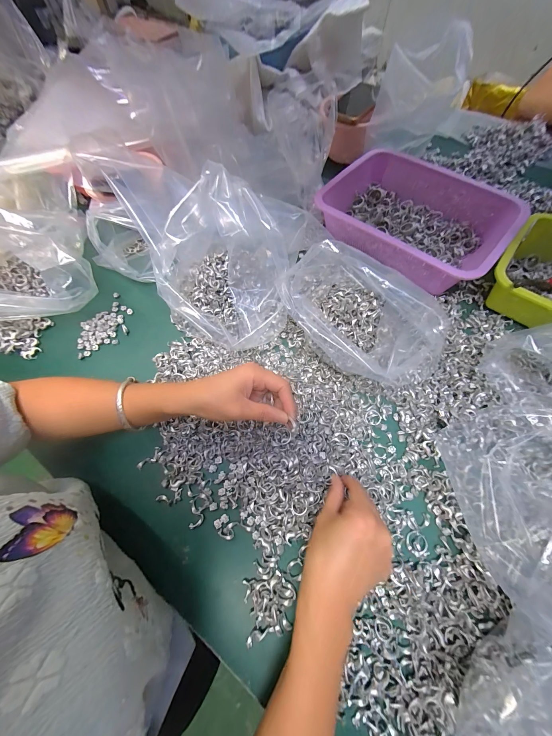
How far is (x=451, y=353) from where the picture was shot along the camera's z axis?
15.08 inches

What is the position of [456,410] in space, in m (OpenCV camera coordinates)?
(0.231, 0.055, 0.321)

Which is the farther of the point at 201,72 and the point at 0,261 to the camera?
the point at 201,72

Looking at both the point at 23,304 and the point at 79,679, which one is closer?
the point at 79,679

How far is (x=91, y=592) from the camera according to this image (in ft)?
0.562

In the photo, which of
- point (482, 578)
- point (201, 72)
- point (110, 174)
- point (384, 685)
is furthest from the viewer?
point (201, 72)

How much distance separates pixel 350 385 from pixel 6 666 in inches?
14.58

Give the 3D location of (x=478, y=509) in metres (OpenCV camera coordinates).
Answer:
(0.241, 0.168, 0.298)

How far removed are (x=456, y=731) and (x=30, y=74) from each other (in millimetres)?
1407

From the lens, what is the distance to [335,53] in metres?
0.542

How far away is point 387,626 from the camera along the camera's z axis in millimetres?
260

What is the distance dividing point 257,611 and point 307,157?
638 mm

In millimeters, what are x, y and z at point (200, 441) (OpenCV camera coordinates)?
(-101, 99, 337)

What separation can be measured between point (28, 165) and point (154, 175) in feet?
0.914

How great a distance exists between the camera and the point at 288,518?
0.982ft

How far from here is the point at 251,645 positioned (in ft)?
0.844

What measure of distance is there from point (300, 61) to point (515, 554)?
0.899m

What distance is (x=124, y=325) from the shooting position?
1.424 ft

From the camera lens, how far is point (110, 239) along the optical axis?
18.88 inches

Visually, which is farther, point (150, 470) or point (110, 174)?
point (110, 174)

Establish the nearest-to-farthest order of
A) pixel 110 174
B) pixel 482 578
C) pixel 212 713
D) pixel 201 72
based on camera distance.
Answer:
pixel 482 578
pixel 110 174
pixel 201 72
pixel 212 713

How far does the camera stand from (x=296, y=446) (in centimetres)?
32.4

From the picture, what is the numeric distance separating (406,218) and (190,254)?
16.22 inches
